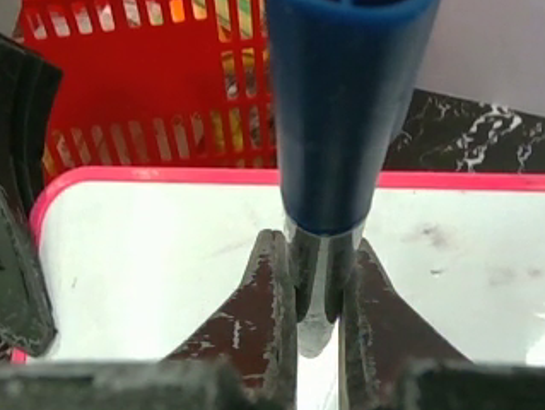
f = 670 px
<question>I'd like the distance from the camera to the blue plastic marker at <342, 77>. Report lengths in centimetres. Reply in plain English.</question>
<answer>The distance from the camera to the blue plastic marker at <342, 77> is 5.4 centimetres.</answer>
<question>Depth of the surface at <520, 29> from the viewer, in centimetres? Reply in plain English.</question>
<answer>The surface at <520, 29> lies at roughly 62.1 centimetres from the camera.</answer>
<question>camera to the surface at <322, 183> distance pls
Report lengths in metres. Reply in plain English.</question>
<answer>Relative to the camera, the surface at <322, 183> sits at a depth of 0.075 metres.</answer>
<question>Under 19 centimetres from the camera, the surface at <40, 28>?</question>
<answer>No</answer>
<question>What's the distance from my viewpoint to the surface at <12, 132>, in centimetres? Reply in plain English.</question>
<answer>The surface at <12, 132> sits 28.8 centimetres from the camera.</answer>
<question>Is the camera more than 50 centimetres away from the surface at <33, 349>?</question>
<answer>No</answer>
